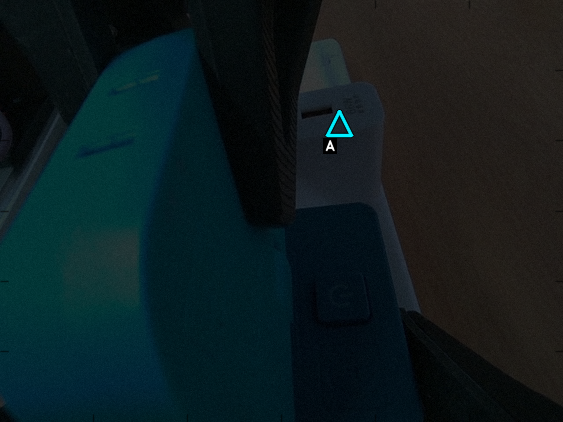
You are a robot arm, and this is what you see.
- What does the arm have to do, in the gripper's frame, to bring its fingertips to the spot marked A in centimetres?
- right by 2.2 cm, up by 4.4 cm, forward by 6.2 cm
